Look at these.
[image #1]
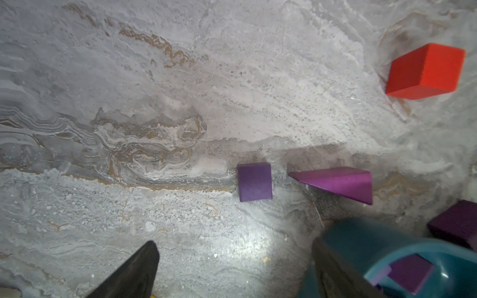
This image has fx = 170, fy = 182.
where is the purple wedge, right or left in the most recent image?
Right
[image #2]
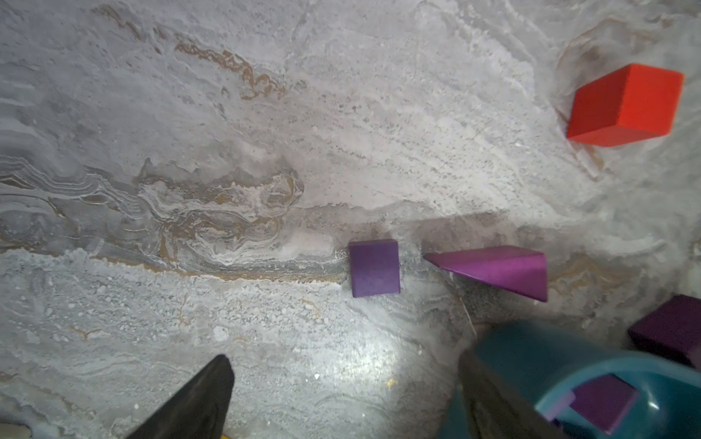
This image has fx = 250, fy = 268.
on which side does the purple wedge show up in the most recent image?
Right
